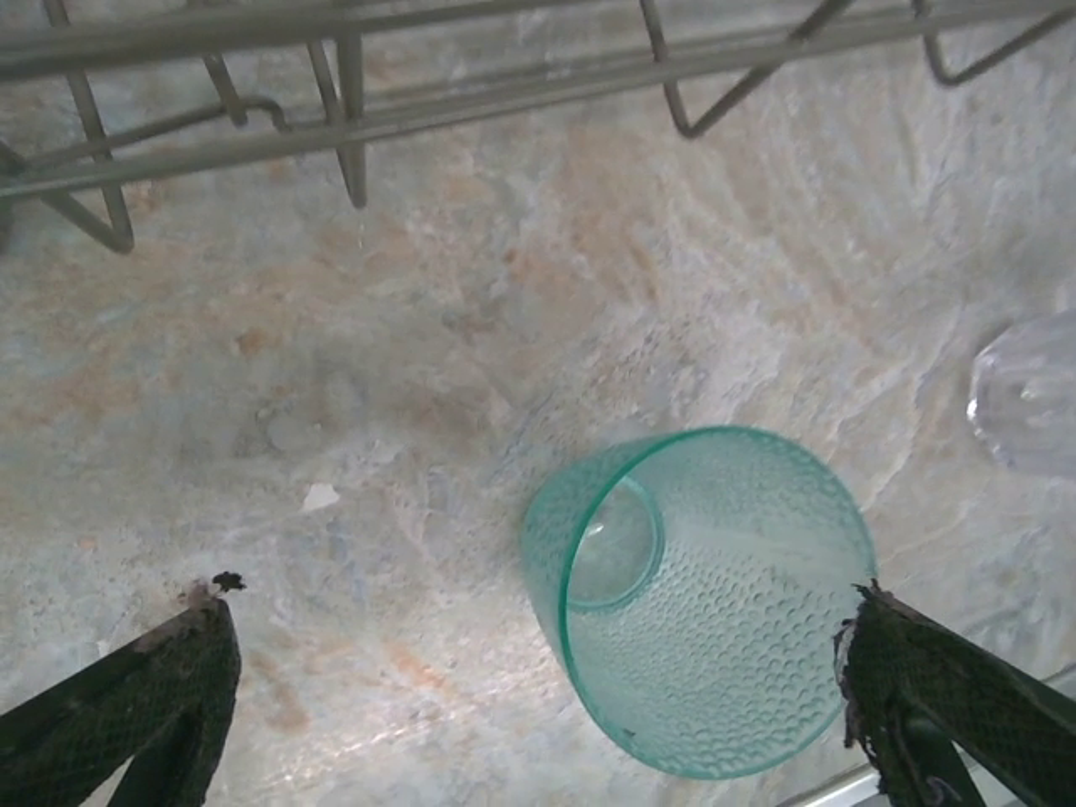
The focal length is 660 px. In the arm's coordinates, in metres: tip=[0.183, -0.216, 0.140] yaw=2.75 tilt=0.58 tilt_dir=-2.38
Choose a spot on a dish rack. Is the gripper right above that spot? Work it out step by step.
Dish rack: at (207, 29)
Going straight down, the gripper lands at: (442, 521)
Error right in the image ≈ -0.077 m
Error up in the image ≈ 0.164 m
Image right, in the arm's axes = (cos(yaw), sin(yaw)) = (cos(2.75), sin(2.75)) = (-0.924, 0.382)
Image up, in the arm's axes = (-sin(yaw), cos(yaw)) = (-0.382, -0.924)
Move = error right × image right + error up × image up = -0.077 × (-0.924, 0.382) + 0.164 × (-0.382, -0.924) = (0.008, -0.181) m
Goal = tip + move = (0.183, -0.216) + (0.008, -0.181) = (0.191, -0.397) m
Distance to move = √(0.008² + (-0.181)²) = 0.181 m
Lined up (within 0.02 m)? 0.181 ≥ 0.02, so no
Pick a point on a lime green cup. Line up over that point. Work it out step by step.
Lime green cup: at (696, 559)
Going straight down, the gripper lands at: (442, 521)
Error right in the image ≈ 0.085 m
Error up in the image ≈ -0.014 m
Image right, in the arm's axes = (cos(yaw), sin(yaw)) = (cos(2.75), sin(2.75)) = (-0.924, 0.382)
Image up, in the arm's axes = (-sin(yaw), cos(yaw)) = (-0.382, -0.924)
Move = error right × image right + error up × image up = 0.085 × (-0.924, 0.382) + (-0.014) × (-0.382, -0.924) = (-0.073, 0.045) m
Goal = tip + move = (0.183, -0.216) + (-0.073, 0.045) = (0.110, -0.171) m
Distance to move = √((-0.073)² + 0.045²) = 0.086 m
Lined up already (within 0.02 m)? 0.086 ≥ 0.02, so no
